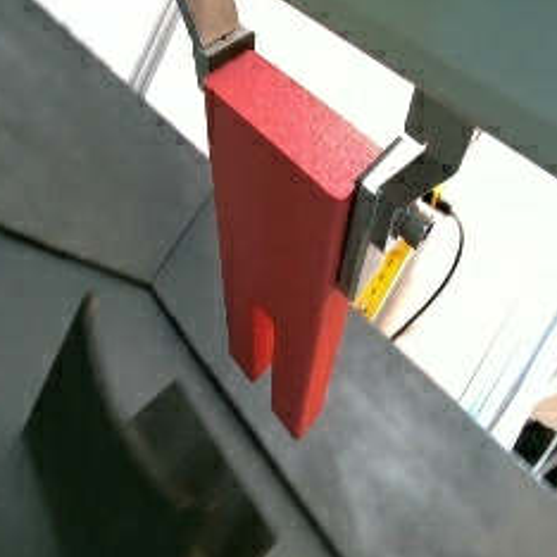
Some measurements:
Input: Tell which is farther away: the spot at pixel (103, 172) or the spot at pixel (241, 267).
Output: spot at pixel (103, 172)
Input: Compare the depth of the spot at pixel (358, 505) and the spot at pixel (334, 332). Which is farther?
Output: spot at pixel (358, 505)
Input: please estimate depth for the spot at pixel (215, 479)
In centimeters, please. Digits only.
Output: 25.1
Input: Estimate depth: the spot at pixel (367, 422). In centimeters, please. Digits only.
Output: 40.7
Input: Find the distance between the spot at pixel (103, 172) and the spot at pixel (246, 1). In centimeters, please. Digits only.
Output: 58.2
